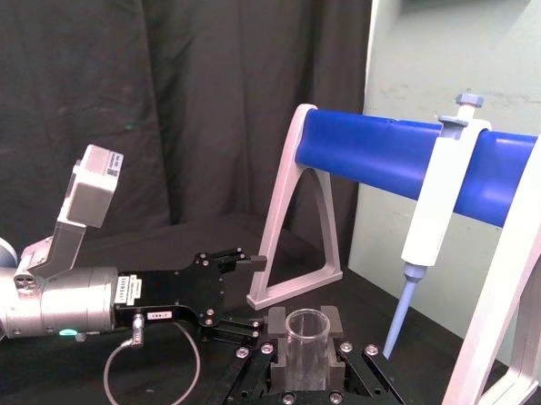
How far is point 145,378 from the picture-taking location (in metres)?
0.38

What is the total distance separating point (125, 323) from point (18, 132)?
0.46m

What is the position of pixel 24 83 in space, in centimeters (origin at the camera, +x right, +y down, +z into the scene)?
(-39.3, -18.9, 57.3)

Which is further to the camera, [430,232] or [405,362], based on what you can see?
[405,362]

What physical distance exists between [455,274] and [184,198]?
62.1 cm

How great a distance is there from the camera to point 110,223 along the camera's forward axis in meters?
0.72

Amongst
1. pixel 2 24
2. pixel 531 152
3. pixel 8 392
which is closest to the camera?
pixel 531 152

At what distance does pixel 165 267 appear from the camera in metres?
0.62

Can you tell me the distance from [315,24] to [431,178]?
63.2 centimetres

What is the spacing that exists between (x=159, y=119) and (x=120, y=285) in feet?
1.50

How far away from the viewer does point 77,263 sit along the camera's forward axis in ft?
2.05

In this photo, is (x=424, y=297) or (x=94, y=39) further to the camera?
(x=424, y=297)

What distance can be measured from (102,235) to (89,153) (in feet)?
1.76

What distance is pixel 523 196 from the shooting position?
0.24 meters

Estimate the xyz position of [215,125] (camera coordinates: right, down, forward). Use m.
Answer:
(-0.117, -0.163, 0.763)

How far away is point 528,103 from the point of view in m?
0.59

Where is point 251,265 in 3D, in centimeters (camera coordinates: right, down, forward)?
(-2.1, 6.9, 39.0)

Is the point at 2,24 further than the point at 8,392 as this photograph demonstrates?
Yes

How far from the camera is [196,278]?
1.146ft

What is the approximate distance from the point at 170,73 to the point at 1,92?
27.4 centimetres

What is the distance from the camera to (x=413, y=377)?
39.7 cm

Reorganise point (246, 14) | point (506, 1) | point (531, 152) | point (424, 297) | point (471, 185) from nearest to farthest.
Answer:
point (531, 152)
point (471, 185)
point (506, 1)
point (246, 14)
point (424, 297)

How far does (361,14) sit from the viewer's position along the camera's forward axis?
805 millimetres
